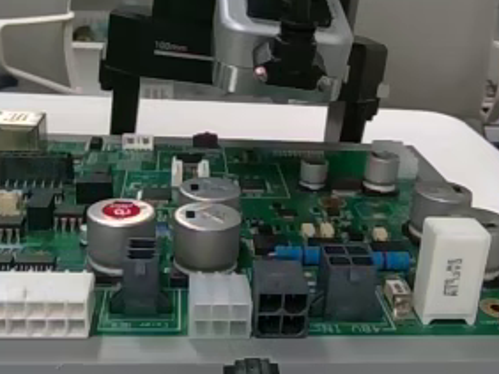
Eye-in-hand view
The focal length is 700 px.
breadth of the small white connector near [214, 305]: 0.6 inches.
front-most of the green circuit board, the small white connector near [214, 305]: The small white connector.
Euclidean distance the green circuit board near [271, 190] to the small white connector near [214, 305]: 3.6 inches.
